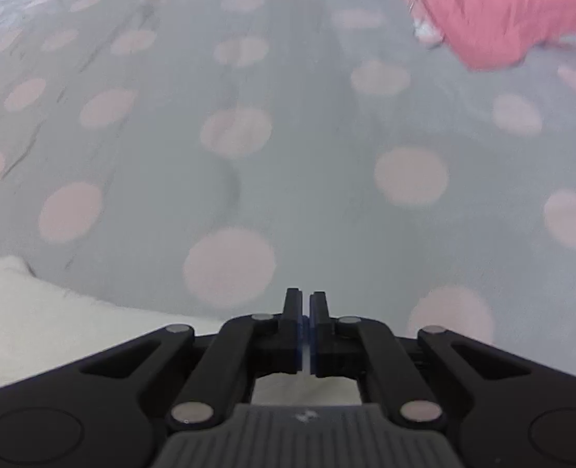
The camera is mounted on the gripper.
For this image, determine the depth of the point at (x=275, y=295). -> It's roughly 0.301 metres from the lens.
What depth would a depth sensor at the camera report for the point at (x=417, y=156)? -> Around 0.373 metres.
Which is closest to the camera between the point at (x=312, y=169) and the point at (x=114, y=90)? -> The nearer one is the point at (x=312, y=169).
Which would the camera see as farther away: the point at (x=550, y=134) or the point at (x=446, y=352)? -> It would be the point at (x=550, y=134).
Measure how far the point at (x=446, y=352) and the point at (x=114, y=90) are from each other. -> 0.490 metres
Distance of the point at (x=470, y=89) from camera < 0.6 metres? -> Yes
